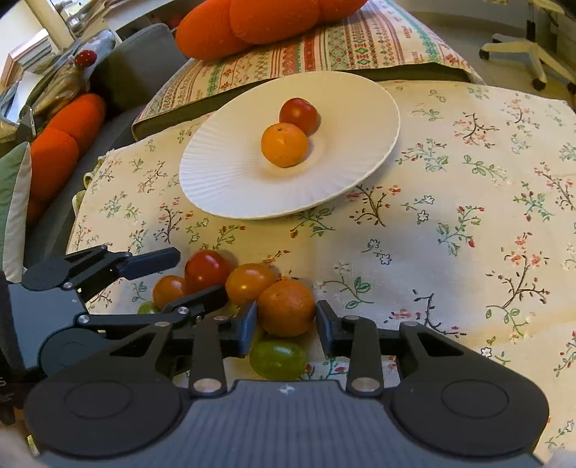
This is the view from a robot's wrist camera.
nearest pick (pixel (167,39), pixel (213,351)) ... pixel (213,351)
pixel (472,117) observed depth ... 216 mm
nearer to lens (pixel (71,313) / pixel (364,297)) ... pixel (71,313)
pixel (380,66) distance from lens ... 260 mm
pixel (134,289) distance from lens ... 239 mm
3D distance between pixel (71,313) and pixel (167,39) ... 683 mm
